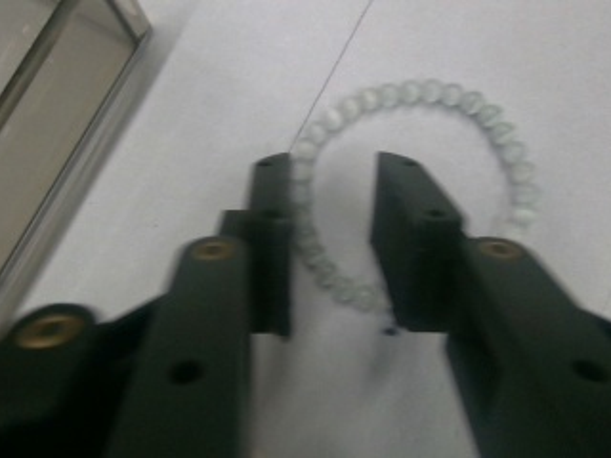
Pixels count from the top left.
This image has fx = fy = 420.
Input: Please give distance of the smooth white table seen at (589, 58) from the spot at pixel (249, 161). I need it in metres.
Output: The distance is about 0.097 m.
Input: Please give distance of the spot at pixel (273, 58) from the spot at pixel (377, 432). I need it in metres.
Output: The distance is about 0.100 m.
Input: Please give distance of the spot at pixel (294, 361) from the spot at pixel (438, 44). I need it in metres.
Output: The distance is about 0.092 m.
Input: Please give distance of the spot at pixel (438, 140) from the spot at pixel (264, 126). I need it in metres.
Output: The distance is about 0.046 m.
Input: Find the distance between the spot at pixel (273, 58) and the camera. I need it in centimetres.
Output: It's roughly 11.1 cm from the lens.
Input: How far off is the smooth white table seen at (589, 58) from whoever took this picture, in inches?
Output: The smooth white table seen at (589, 58) sits about 4.4 in away.
